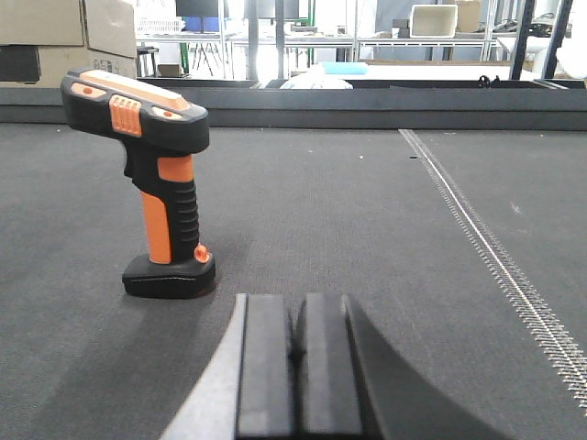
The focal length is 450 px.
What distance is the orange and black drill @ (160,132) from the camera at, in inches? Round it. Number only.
12

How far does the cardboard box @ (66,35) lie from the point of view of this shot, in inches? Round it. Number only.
37

